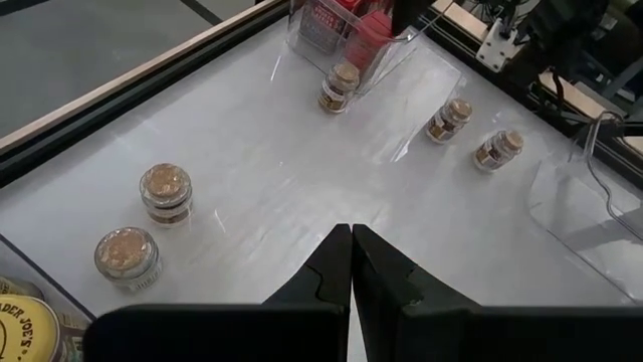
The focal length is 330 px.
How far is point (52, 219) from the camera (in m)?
0.279
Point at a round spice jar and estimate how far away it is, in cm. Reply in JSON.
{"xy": [126, 254], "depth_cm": 23.1}
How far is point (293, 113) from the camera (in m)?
0.418
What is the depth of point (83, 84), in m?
1.287
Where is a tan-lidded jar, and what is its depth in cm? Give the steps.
Location: (452, 116)
Endpoints: (430, 138), (466, 102)
Size in pixels = sqrt((466 - 430)^2 + (138 - 102)^2) = 51 px
Physical size: about 6.6 cm
Depth = focal length * physical size / size in pixels = 330 * 6.6 / 51 = 42.7 cm
